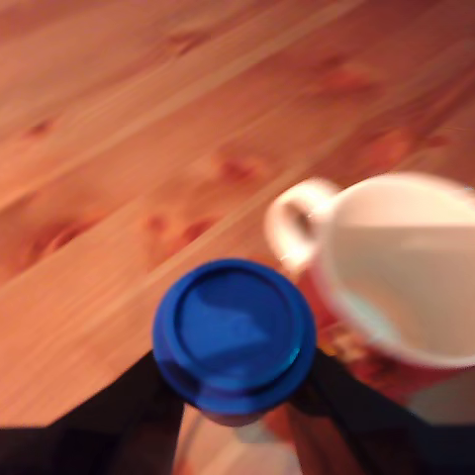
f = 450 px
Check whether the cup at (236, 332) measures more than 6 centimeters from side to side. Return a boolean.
False
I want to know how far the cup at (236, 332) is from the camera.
Approx. 0.096 meters
